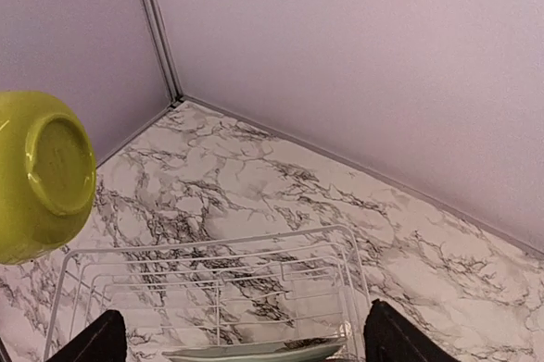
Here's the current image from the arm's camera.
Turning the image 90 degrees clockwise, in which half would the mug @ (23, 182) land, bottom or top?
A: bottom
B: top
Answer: B: top
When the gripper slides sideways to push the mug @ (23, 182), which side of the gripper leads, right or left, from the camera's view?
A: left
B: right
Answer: A: left
